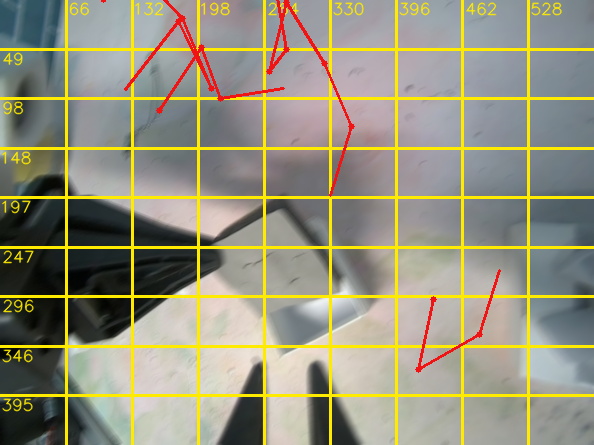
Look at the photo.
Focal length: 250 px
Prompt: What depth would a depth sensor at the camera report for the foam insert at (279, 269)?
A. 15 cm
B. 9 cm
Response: A

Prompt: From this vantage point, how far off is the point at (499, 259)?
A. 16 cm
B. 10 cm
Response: A

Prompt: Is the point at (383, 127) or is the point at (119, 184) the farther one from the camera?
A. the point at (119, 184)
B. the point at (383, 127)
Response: A

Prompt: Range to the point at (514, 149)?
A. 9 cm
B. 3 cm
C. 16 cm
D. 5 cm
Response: C

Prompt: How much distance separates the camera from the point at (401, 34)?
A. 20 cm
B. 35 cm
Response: A

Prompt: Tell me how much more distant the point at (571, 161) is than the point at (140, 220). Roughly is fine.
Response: 4 cm

